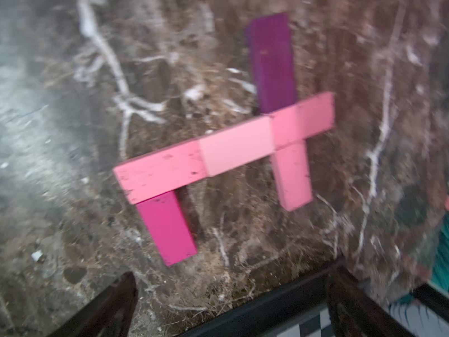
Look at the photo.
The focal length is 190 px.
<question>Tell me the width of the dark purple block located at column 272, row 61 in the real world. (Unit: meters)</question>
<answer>0.032m</answer>
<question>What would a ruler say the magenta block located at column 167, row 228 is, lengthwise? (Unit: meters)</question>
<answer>0.060m</answer>
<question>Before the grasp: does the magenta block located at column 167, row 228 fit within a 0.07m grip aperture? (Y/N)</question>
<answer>Y</answer>
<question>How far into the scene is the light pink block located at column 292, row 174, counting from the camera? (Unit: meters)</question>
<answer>0.176m</answer>
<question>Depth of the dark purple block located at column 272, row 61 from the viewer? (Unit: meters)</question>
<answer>0.141m</answer>
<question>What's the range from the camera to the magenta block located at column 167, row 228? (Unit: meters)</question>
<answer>0.156m</answer>
